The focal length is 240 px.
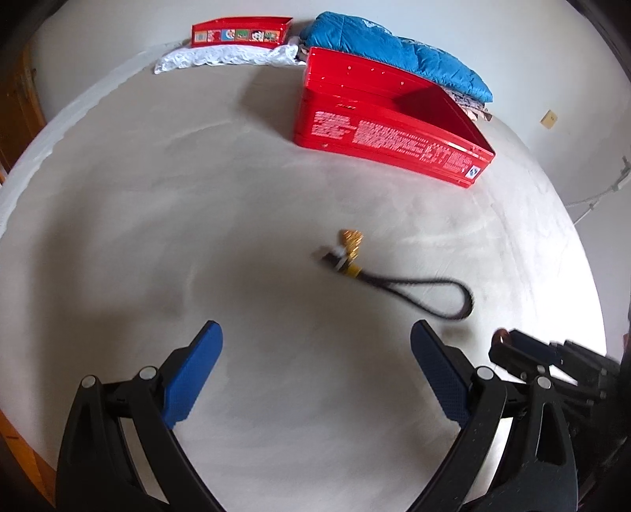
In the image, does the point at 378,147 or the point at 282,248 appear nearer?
the point at 282,248

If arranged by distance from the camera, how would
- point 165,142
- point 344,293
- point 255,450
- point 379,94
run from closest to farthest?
point 255,450, point 344,293, point 165,142, point 379,94

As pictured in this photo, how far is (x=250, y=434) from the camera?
0.114 m

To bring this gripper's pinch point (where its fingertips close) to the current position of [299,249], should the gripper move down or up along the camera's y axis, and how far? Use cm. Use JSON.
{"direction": "up", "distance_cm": 4.2}

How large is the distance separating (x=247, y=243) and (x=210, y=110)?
0.215m

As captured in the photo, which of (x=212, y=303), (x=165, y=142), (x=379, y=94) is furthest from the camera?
(x=379, y=94)

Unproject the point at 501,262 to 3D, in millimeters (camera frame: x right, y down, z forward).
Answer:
(219, 4, 227)

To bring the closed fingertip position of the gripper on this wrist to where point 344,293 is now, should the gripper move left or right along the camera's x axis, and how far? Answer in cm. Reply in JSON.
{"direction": "right", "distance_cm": 1.9}

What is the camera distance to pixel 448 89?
40.6 cm

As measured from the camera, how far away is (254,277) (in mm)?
163

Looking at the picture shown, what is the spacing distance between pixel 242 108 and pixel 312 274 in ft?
0.797

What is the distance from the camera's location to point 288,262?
173 mm

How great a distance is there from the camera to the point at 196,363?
82 millimetres

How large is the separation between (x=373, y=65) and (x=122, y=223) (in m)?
0.433

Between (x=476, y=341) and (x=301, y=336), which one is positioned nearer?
(x=301, y=336)

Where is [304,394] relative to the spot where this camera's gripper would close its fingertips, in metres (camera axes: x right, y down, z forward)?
(-0.007, 0.049, 0.003)

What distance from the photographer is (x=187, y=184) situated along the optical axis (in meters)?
0.188

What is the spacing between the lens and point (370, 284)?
17.7 cm

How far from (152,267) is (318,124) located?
197mm

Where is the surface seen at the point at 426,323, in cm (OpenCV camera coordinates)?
(5.0, 3.0, 10.2)

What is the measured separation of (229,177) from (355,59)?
0.321 metres

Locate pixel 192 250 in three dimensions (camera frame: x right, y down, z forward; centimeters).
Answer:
(-9.2, -0.7, 16.2)

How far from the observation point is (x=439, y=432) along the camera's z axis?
131 mm

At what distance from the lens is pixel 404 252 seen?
0.199 meters

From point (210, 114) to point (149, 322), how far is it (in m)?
0.255

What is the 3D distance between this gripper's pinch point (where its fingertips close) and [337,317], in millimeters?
34

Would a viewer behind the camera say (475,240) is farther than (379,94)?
No
